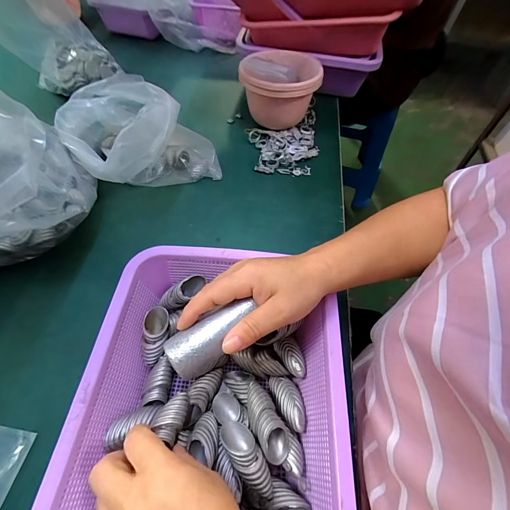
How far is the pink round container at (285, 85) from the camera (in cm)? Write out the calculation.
Opposite edges: (238, 77), (323, 77)
Real span ≈ 15.6 cm
Span in pixels = 323 - 238 = 85 px
Focal length ≈ 290 px
Depth = focal length · real span / span in pixels = 290 · 15.6 / 85 = 53.2 cm
